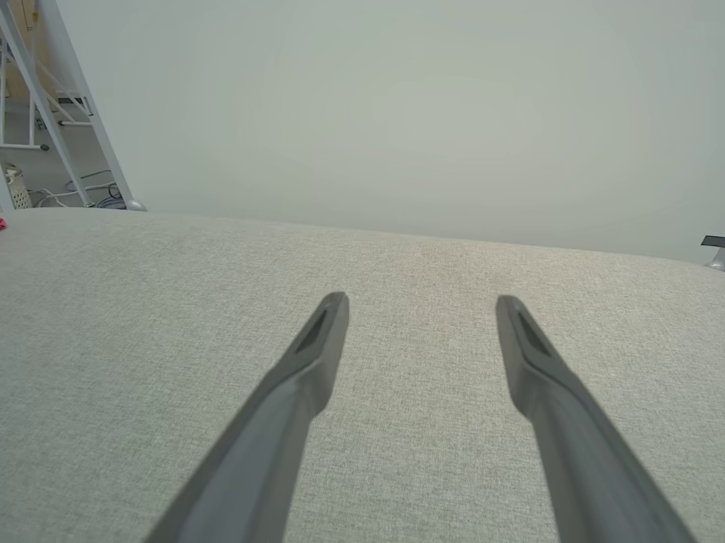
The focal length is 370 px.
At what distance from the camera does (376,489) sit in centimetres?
21.1

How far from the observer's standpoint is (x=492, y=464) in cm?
21.5

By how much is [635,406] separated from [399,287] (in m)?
0.21

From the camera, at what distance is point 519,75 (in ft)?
1.68

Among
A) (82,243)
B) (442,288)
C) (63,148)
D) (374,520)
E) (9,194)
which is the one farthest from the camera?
(63,148)

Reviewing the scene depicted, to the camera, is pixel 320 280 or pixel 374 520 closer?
pixel 374 520

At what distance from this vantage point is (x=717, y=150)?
1.599ft

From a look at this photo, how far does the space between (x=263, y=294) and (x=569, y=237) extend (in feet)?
1.81

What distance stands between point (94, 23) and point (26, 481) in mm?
721

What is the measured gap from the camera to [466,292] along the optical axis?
0.35 metres

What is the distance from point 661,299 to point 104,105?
3.090 feet

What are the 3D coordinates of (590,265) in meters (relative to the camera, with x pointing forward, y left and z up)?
(0.393, -0.259, 0.006)

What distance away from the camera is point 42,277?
15.77 inches

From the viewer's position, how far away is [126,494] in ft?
0.73

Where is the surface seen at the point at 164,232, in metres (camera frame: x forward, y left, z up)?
(0.478, 0.239, 0.047)

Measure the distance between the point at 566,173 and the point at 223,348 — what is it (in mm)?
563

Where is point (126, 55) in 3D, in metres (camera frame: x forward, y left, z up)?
(0.663, 0.401, 0.369)

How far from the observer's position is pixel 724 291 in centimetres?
35.2

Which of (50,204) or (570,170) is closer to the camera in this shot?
(570,170)

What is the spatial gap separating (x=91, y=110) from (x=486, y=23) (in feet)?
2.40

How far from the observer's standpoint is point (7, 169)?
130.8 centimetres

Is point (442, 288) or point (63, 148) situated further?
point (63, 148)

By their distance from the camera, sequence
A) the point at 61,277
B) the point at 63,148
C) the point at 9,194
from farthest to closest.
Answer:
the point at 63,148 > the point at 9,194 > the point at 61,277
